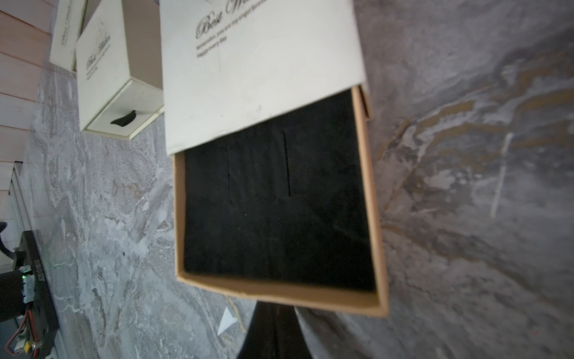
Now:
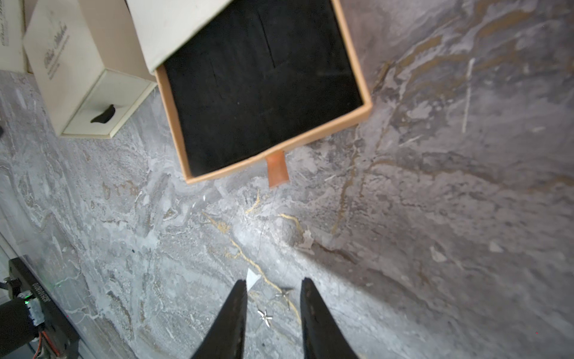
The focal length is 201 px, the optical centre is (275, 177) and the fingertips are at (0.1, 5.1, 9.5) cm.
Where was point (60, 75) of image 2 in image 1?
[95, 77]
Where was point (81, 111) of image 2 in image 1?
[104, 112]
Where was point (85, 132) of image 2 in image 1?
[107, 131]
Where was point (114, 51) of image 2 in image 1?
[145, 63]
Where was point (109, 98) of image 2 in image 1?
[132, 104]
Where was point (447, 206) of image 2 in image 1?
[464, 303]
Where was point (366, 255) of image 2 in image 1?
[356, 333]
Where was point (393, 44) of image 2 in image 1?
[416, 101]
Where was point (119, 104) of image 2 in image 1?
[141, 111]
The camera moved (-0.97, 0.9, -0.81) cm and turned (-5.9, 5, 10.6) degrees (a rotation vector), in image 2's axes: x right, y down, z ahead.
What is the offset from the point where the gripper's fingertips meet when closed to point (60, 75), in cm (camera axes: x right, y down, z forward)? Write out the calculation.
Match in image 1: (95, 77)
Lens distortion: small, but non-square pixels can throw off triangulation
Depth by eye ≈ 13.8 cm
Right of the camera ≈ -14.9 cm
Down from the camera ≈ -6.5 cm
From the fingertips = (right, down, depth) - fingertips = (-14.9, -6.5, 13.8) - (0.1, 5.1, 9.5) = (-15.0, -11.6, 4.3) cm
Would the fingertips close on that exact spot? no
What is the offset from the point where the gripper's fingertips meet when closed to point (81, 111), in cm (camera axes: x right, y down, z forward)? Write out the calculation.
Match in image 1: (104, 112)
Lens distortion: small
Corrected for the turn = (104, 112) rotated by (5.9, -5, -10.6) degrees = (52, 120)
Disparity in x = 52 - 81 = -29 px
Pixels from centre = 52 - 275 = -223 px
Depth = (focal length · move right - pixels from centre · move ahead) / disparity = (201 · (-0.97) - (-223) · (-0.81)) / (-29) = (-194.97 - 180.63) / (-29) = -375.6 / (-29) = 13.0 cm
Right of the camera ≈ -12.6 cm
Down from the camera ≈ -4.0 cm
From the fingertips = (right, down, depth) - fingertips = (-12.6, -4.0, 13.0) - (0.1, 5.1, 9.5) = (-12.7, -9.1, 3.5) cm
Would the fingertips close on that exact spot? no
